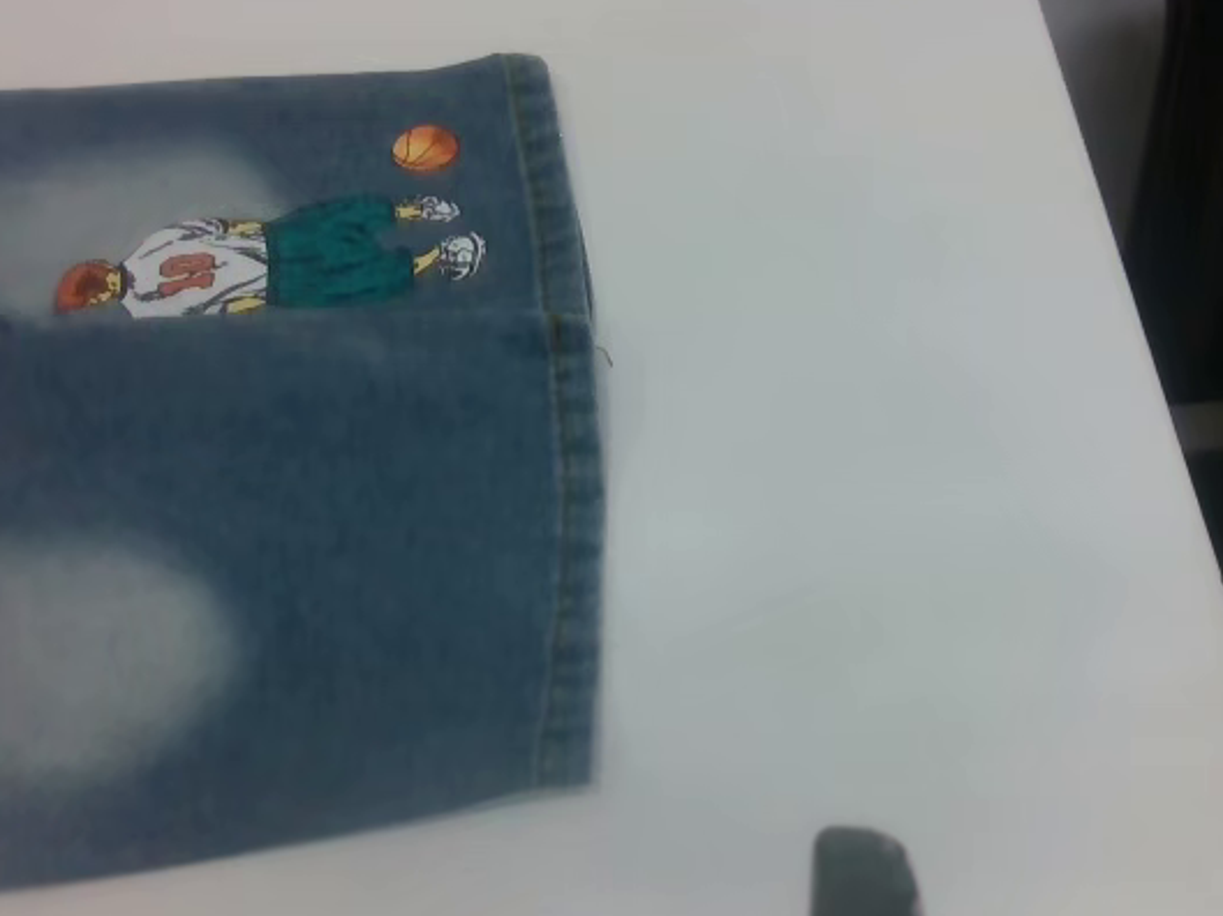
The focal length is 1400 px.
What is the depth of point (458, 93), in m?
0.623
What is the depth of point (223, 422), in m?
0.506
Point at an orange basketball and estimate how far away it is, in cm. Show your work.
Pixel: (426, 149)
Edge pixels: (394, 149), (456, 149)
Span in the image = 456 − 394 = 62 px
Real span ≈ 2.7 cm
Distance from the camera = focal length × real span ÷ span in the image = 1400 × 2.7 ÷ 62 = 61.0 cm
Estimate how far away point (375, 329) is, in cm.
52.5
